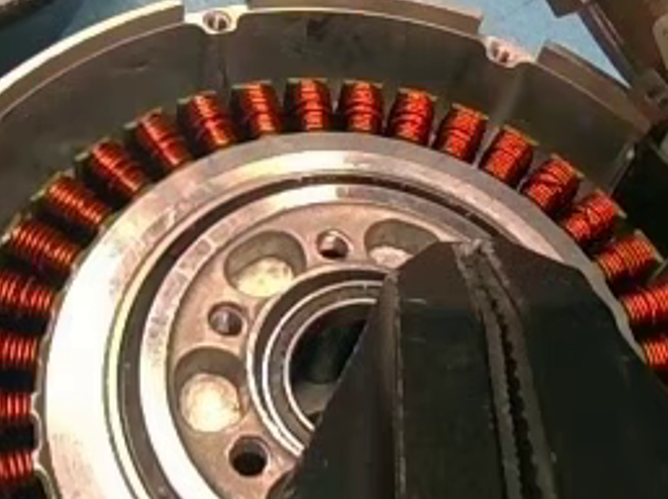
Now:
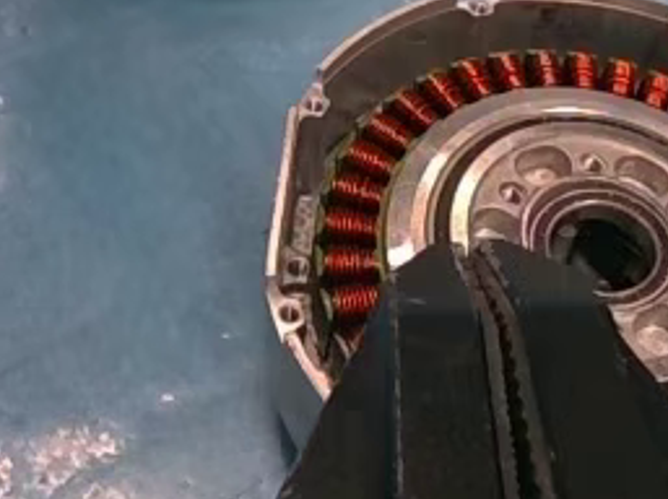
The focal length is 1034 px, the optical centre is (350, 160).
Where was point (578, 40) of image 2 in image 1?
[357, 64]
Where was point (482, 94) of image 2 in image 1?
[216, 145]
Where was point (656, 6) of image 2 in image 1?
[460, 18]
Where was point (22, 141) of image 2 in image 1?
out of view
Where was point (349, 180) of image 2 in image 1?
[5, 282]
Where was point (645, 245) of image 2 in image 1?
hidden
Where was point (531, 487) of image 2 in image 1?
on the gripper
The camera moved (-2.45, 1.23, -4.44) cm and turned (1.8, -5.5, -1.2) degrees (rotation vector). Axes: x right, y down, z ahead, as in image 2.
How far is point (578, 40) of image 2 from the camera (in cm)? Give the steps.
Match in image 1: (357, 64)
Lens distortion: small
Without the rotation = (357, 64) rotated by (-1.8, 5.5, 1.2) degrees = (458, 97)
Disparity in x = 458 - 578 = -120 px
Pixels from centre = 458 - 350 = 108 px
Depth = (focal length * move right - pixels from centre * move ahead) / disparity = (1034 * (-2.45) - 108 * (-4.44)) / (-120) = (-2533.3 - (-479.52)) / (-120) = -2053.78 / (-120) = 17.1 cm
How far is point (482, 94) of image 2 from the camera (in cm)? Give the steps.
Match in image 1: (216, 145)
Lens distortion: small
Without the rotation = (216, 145) rotated by (-1.8, 5.5, 1.2) degrees = (316, 176)
Disparity in x = 316 - 482 = -166 px
Pixels from centre = 316 - 350 = -34 px
Depth = (focal length * move right - pixels from centre * move ahead) / disparity = (1034 * (-2.45) - (-34) * (-4.44)) / (-166) = (-2533.3 - 150.96) / (-166) = -2684.26 / (-166) = 16.2 cm
